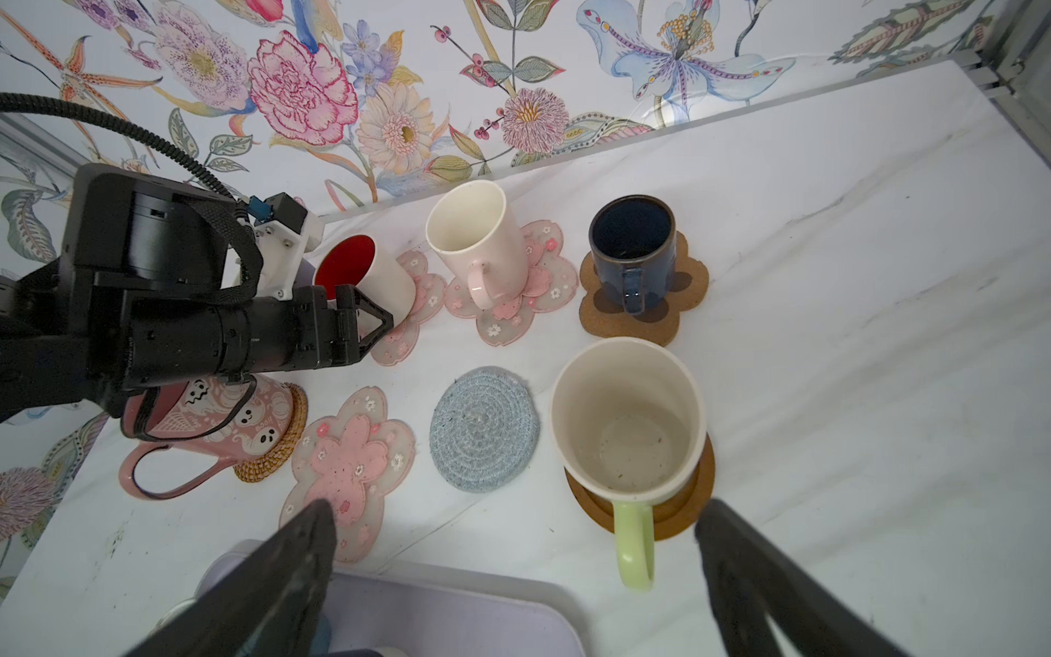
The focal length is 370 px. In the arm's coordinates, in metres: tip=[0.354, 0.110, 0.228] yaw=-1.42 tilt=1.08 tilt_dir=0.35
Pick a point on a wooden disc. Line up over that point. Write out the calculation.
Wooden disc: at (691, 500)
Where the gripper would land: (613, 549)
Gap right in the image ≈ 0.058 m
Gap up in the image ≈ 0.026 m
Image right, in the arm's axes = (cos(yaw), sin(yaw)) = (cos(-1.42), sin(-1.42)) = (0.150, -0.989)
Image up, in the arm's axes = (-sin(yaw), cos(yaw)) = (0.989, 0.150)
Move = gap right × image right + gap up × image up = 0.058 × (0.150, -0.989) + 0.026 × (0.989, 0.150) = (0.034, -0.053) m
Target = tip + move = (0.354, 0.110) + (0.034, -0.053) = (0.388, 0.057) m
Distance to move = √(0.034² + (-0.053)²) = 0.063 m
Lined up before moving (within 0.02 m)? 0.063 ≥ 0.02, so no
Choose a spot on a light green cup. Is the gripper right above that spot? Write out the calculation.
Light green cup: at (626, 421)
Where the gripper would land: (613, 549)
Gap right in the image ≈ 0.025 m
Gap up in the image ≈ 0.079 m
Image right, in the arm's axes = (cos(yaw), sin(yaw)) = (cos(-1.42), sin(-1.42)) = (0.150, -0.989)
Image up, in the arm's axes = (-sin(yaw), cos(yaw)) = (0.989, 0.150)
Move = gap right × image right + gap up × image up = 0.025 × (0.150, -0.989) + 0.079 × (0.989, 0.150) = (0.082, -0.013) m
Target = tip + move = (0.354, 0.110) + (0.082, -0.013) = (0.436, 0.097) m
Distance to move = √(0.082² + (-0.013)²) = 0.083 m
Lined up (within 0.02 m)? 0.083 ≥ 0.02, so no
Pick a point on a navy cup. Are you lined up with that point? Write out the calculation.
Navy cup: at (630, 245)
Where the gripper would land: (613, 549)
Gap right in the image ≈ 0.056 m
Gap up in the image ≈ 0.213 m
Image right, in the arm's axes = (cos(yaw), sin(yaw)) = (cos(-1.42), sin(-1.42)) = (0.150, -0.989)
Image up, in the arm's axes = (-sin(yaw), cos(yaw)) = (0.989, 0.150)
Move = gap right × image right + gap up × image up = 0.056 × (0.150, -0.989) + 0.213 × (0.989, 0.150) = (0.219, -0.023) m
Target = tip + move = (0.354, 0.110) + (0.219, -0.023) = (0.573, 0.087) m
Distance to move = √(0.219² + (-0.023)²) = 0.220 m
Lined up (within 0.02 m)? 0.220 ≥ 0.02, so no
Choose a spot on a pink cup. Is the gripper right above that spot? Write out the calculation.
Pink cup: at (216, 421)
Where the gripper would land: (613, 549)
Gap right in the image ≈ -0.347 m
Gap up in the image ≈ 0.104 m
Image right, in the arm's axes = (cos(yaw), sin(yaw)) = (cos(-1.42), sin(-1.42)) = (0.150, -0.989)
Image up, in the arm's axes = (-sin(yaw), cos(yaw)) = (0.989, 0.150)
Move = gap right × image right + gap up × image up = -0.347 × (0.150, -0.989) + 0.104 × (0.989, 0.150) = (0.051, 0.359) m
Target = tip + move = (0.354, 0.110) + (0.051, 0.359) = (0.405, 0.469) m
Distance to move = √(0.051² + 0.359²) = 0.363 m
Lined up (within 0.02 m)? 0.363 ≥ 0.02, so no
